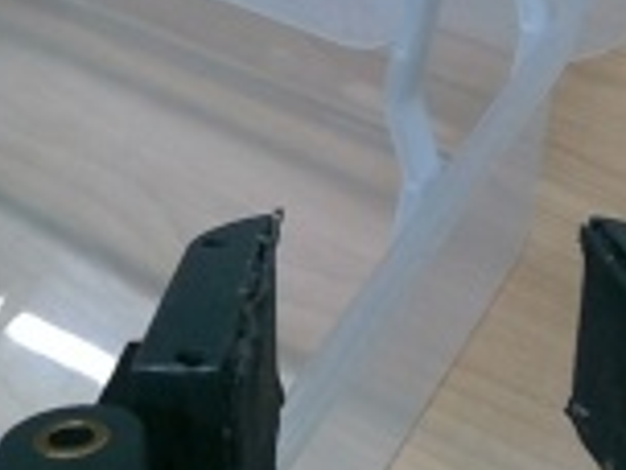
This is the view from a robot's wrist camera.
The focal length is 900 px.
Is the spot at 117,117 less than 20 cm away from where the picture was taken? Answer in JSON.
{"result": false}
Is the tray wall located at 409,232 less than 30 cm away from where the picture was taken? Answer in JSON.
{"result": true}
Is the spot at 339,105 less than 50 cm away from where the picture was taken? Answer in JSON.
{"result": true}
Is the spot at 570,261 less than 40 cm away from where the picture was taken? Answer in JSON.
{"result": true}
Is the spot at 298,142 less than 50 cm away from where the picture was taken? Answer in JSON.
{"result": true}
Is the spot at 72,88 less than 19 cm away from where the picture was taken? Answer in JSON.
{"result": false}
